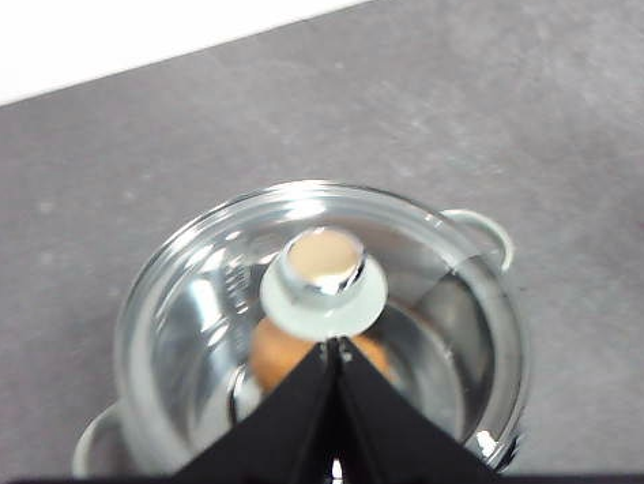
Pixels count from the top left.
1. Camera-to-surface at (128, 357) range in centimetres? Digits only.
35.7
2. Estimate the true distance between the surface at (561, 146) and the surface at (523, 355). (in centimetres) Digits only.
40.0
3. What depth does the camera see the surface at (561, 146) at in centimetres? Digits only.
69.1
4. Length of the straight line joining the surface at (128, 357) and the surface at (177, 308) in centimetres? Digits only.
5.5
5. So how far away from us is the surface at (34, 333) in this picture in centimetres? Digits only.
52.6
